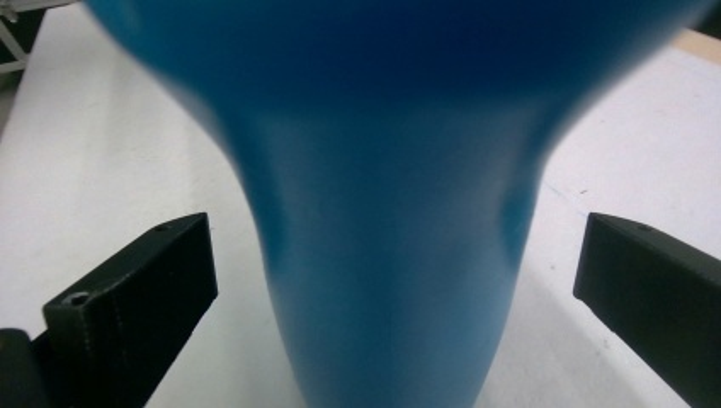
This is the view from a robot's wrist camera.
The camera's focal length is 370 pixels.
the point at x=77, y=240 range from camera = 7.6 inches
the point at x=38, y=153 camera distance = 9.8 inches
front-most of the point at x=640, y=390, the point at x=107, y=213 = the point at x=640, y=390
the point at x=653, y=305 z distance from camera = 2.9 inches
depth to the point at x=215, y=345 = 5.9 inches
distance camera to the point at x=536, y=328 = 5.8 inches
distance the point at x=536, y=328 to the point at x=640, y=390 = 1.5 inches
